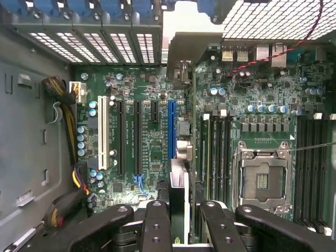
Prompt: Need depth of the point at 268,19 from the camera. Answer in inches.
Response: 6.9 inches

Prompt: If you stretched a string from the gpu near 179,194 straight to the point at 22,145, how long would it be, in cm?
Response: 13.1 centimeters

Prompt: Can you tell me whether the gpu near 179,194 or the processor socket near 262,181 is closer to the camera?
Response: The gpu

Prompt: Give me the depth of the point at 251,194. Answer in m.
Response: 0.260 meters

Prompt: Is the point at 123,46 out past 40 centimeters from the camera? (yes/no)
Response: No

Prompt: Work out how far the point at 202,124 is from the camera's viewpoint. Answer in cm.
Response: 25.3 centimeters

